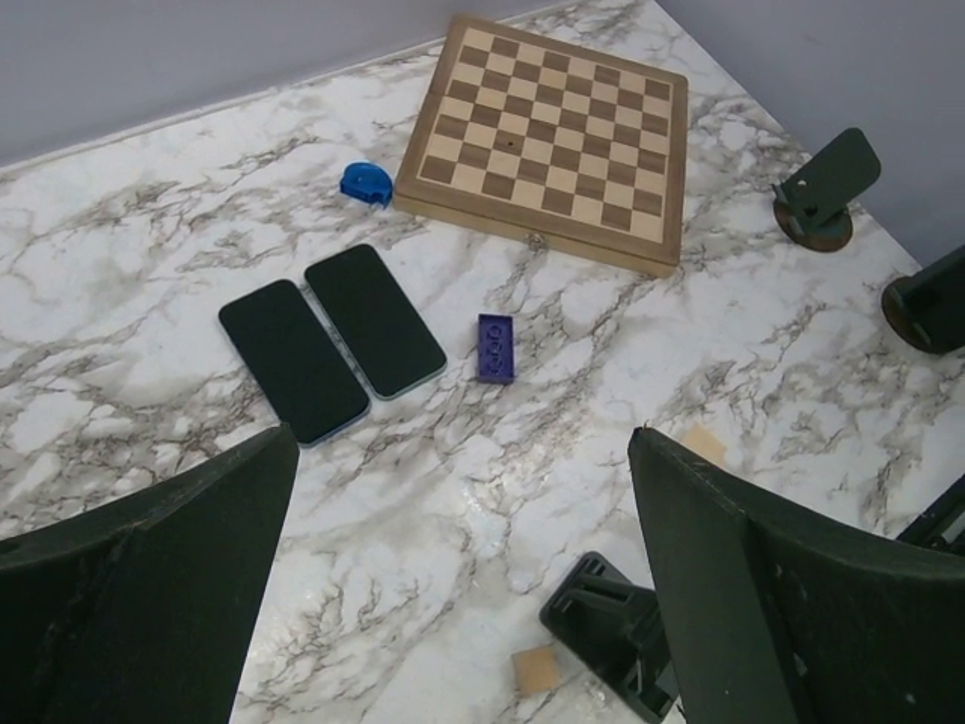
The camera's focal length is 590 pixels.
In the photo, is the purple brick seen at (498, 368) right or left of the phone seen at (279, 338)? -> Right
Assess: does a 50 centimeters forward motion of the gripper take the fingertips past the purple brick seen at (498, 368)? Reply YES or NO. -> YES
